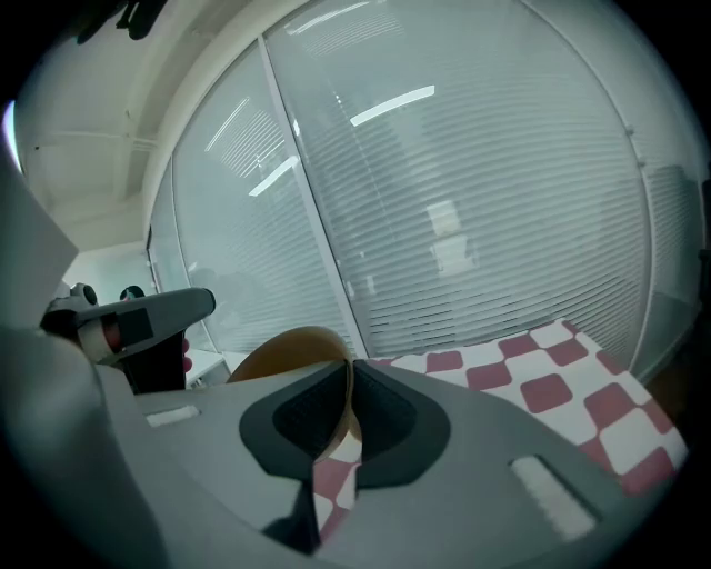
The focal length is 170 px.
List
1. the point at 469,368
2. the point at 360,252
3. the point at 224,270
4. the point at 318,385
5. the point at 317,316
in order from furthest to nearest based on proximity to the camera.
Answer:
the point at 224,270 → the point at 317,316 → the point at 360,252 → the point at 469,368 → the point at 318,385

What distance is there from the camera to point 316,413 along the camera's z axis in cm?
7.2

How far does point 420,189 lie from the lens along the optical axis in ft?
1.084

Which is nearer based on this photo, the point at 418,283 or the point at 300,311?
the point at 418,283

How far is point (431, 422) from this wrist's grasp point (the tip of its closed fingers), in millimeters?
70

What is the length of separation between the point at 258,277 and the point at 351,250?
1.228 ft

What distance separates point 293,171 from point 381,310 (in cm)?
45.4

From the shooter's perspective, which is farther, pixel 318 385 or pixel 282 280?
pixel 282 280

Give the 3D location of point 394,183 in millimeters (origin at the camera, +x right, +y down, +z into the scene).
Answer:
(90, -224, 346)

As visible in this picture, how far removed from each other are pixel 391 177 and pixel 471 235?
0.221m

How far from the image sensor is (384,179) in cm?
35.0

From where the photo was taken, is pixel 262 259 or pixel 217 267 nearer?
pixel 262 259

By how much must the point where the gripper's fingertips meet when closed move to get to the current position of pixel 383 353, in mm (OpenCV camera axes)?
(88, 153, 350)

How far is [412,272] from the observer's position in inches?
15.22

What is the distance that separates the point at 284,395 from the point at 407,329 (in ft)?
1.338

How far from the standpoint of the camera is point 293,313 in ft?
1.787

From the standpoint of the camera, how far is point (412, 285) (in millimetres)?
394

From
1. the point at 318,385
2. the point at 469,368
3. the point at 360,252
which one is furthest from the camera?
the point at 360,252

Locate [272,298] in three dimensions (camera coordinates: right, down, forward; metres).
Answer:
(-0.294, 0.057, 0.561)

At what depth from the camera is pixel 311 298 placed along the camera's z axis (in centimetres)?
50.4

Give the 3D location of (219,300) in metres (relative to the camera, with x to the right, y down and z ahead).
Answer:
(-0.678, 0.091, 0.702)

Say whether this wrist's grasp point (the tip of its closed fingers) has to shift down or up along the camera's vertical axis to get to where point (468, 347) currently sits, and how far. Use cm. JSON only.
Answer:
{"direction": "down", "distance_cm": 9.9}

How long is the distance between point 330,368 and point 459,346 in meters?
0.415

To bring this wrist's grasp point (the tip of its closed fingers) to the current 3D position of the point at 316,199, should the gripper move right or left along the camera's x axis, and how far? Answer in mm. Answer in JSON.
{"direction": "left", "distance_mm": 96}

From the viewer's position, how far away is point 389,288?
416mm

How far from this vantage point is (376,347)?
467 millimetres

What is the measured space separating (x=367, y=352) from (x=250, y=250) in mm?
527
